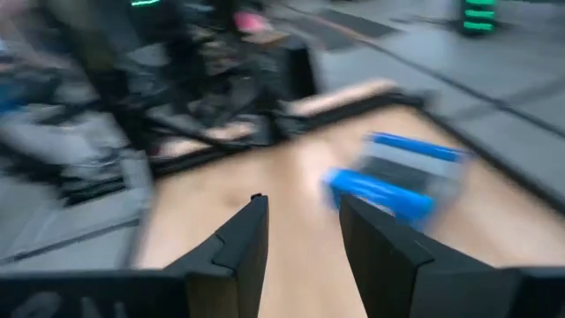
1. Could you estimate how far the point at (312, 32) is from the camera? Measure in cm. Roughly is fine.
498 cm
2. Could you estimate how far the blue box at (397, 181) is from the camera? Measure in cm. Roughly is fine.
50 cm
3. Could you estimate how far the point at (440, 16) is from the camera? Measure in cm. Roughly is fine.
413 cm
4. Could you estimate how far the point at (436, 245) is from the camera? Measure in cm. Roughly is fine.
7 cm
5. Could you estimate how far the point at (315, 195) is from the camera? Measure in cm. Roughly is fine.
59 cm
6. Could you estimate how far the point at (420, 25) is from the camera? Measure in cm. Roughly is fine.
415 cm
